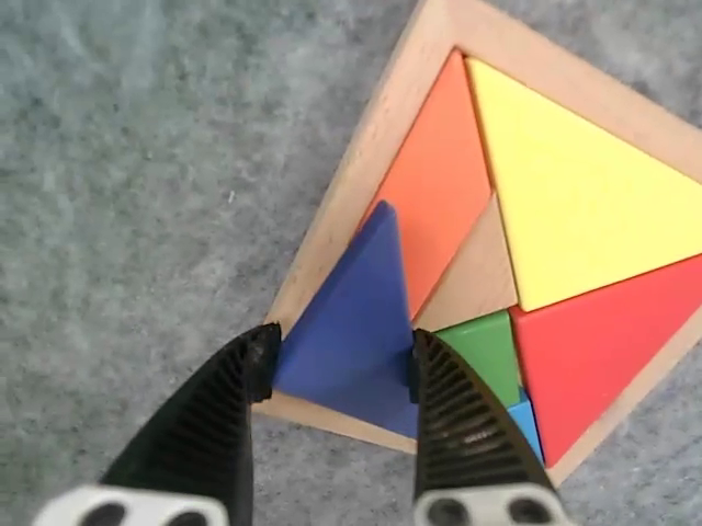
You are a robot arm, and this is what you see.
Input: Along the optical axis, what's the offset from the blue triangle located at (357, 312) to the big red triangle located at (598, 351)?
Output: The depth of the big red triangle located at (598, 351) minus the depth of the blue triangle located at (357, 312) comes out to 4.4 cm.
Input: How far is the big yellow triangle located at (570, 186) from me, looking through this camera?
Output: In this image, the depth of the big yellow triangle located at (570, 186) is roughly 12.9 cm.
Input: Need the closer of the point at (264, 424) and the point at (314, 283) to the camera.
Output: Looking at the point at (264, 424) and the point at (314, 283), what sits nearer the lens is the point at (314, 283).
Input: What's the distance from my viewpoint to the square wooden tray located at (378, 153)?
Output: In camera coordinates, the square wooden tray located at (378, 153) has a depth of 11.7 cm.
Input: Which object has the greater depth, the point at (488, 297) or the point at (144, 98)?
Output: Of the point at (488, 297) and the point at (144, 98), the one sitting further away is the point at (488, 297).
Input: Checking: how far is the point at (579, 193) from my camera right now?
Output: The point at (579, 193) appears at a camera distance of 13.1 cm.
